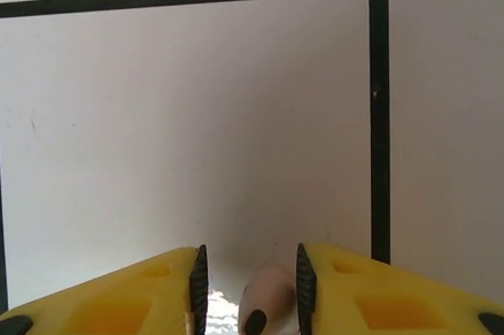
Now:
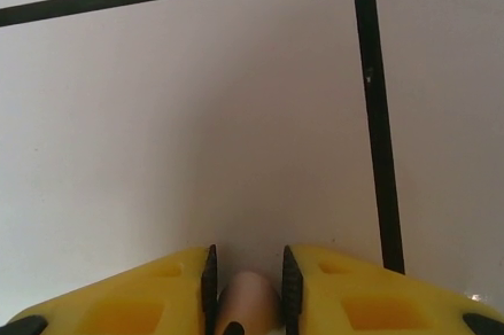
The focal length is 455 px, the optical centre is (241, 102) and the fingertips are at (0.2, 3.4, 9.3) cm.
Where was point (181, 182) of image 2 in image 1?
[197, 168]
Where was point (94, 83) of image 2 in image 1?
[132, 71]
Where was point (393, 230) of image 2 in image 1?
[383, 229]
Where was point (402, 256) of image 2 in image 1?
[389, 252]
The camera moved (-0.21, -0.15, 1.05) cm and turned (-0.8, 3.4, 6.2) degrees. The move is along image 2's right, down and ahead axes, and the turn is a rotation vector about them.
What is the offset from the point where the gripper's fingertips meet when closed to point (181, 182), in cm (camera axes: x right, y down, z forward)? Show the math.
In image 1: (197, 168)
Lens distortion: small
With the camera's turn undone = (197, 168) rotated by (0.8, -3.4, -6.2) degrees = (177, 168)
Disparity in y = 168 - 182 = -14 px
Pixels from centre = 168 - 102 = 66 px
Depth = (focal length * move down - pixels from centre * move ahead) / disparity = (455 * (-0.15) - 66 * 1.05) / (-14) = (-68.25 - 69.3) / (-14) = -137.55 / (-14) = 9.8 cm
Right of the camera = (x - centre x) * depth / focal length = (181 - 241) * 9.8 / 455 = -1.3 cm
Down from the camera = (y - centre y) * depth / focal length = (182 - 102) * 9.8 / 455 = 1.7 cm
From the fingertips = (right, down, depth) - fingertips = (-1.3, 1.7, 9.8) - (0.2, 3.4, 9.3) = (-1.5, -1.7, 0.5) cm
Is that point where the fingertips would close? maybe
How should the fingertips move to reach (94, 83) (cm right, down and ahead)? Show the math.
In image 1: (132, 71)
Lens distortion: small
With the camera's turn undone = (132, 71) rotated by (0.8, -3.4, -6.2) degrees = (100, 78)
Disparity in x = 100 - 94 = 6 px, too small to triangulate
Depth by eye ~ 9.7 cm
Right of the camera = (x - centre x) * depth / focal length = (94 - 241) * 9.7 / 455 = -3.1 cm
Down from the camera = (y - centre y) * depth / focal length = (83 - 102) * 9.7 / 455 = -0.4 cm
From the fingertips = (right, down, depth) - fingertips = (-3.1, -0.4, 9.7) - (0.2, 3.4, 9.3) = (-3.3, -3.8, 0.4) cm
Is that point where the fingertips would close? no
